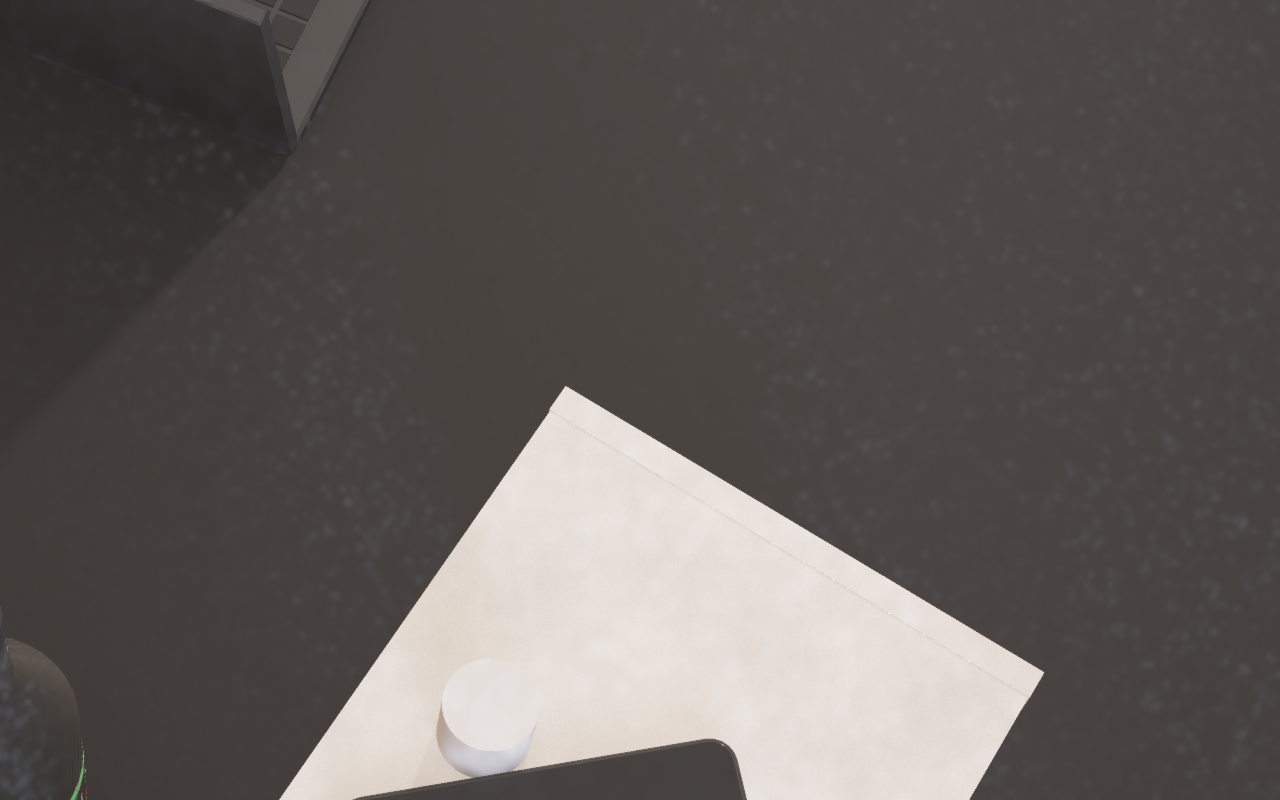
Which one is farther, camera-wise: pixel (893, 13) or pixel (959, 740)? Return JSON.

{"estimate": "pixel (893, 13)"}

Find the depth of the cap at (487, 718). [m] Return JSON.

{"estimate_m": 1.11}

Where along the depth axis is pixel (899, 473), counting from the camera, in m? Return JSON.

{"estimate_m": 1.51}

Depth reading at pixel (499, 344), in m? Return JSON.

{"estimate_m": 1.51}

